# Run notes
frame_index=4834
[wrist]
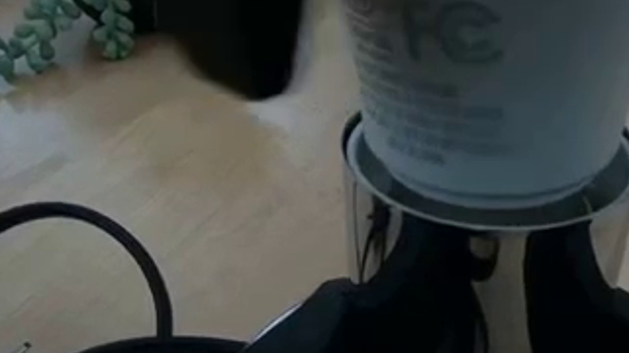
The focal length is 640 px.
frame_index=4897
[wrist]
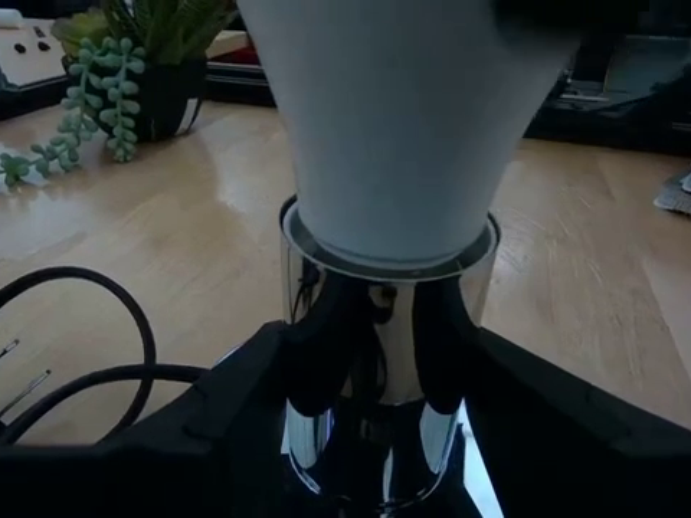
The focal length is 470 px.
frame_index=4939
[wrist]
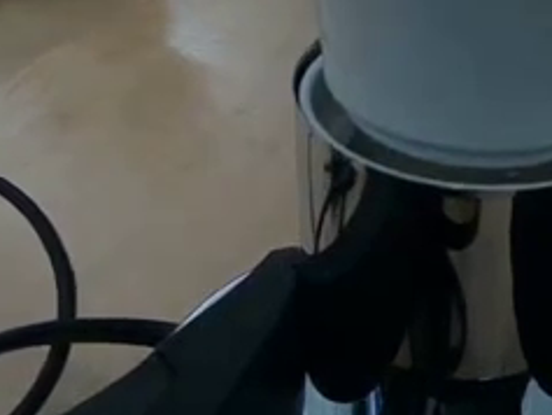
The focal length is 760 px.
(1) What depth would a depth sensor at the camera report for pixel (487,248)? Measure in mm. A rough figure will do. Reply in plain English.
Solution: In this image, the depth of pixel (487,248) is roughly 80mm.
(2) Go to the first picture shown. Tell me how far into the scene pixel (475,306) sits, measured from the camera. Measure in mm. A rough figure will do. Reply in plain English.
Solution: The depth at pixel (475,306) is 80mm.
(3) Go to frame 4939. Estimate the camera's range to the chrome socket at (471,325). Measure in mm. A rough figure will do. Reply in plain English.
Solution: The distance between the lens and the chrome socket at (471,325) is 86mm.
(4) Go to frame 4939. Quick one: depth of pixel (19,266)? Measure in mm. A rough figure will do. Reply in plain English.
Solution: The picture puts pixel (19,266) at a depth of 183mm.
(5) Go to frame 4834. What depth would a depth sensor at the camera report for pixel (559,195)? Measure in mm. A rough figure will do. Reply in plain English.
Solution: From the lens, pixel (559,195) is about 76mm away.
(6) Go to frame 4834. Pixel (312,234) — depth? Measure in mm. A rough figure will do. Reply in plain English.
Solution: From the lens, pixel (312,234) is about 197mm away.
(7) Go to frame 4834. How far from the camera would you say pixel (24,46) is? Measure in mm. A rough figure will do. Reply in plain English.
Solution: Seen from the camera, pixel (24,46) lies at a depth of 319mm.
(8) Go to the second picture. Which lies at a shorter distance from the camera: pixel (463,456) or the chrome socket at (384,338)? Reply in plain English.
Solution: Of pixel (463,456) and the chrome socket at (384,338), the lower depth value goes to the chrome socket at (384,338).
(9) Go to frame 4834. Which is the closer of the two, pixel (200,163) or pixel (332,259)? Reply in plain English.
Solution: Of pixel (200,163) and pixel (332,259), the one in front from the camera's view is pixel (332,259).
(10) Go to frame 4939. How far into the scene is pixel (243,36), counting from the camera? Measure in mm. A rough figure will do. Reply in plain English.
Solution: From the lens, pixel (243,36) is about 275mm away.
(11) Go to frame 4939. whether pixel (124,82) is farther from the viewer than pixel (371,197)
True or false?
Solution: True
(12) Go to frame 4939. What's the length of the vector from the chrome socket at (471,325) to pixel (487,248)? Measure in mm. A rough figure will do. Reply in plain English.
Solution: The real-world distance between the chrome socket at (471,325) and pixel (487,248) is approximately 11mm.
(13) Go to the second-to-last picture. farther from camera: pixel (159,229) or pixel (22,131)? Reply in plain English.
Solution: Seen from the camera, of pixel (159,229) and pixel (22,131) the further one is pixel (22,131).
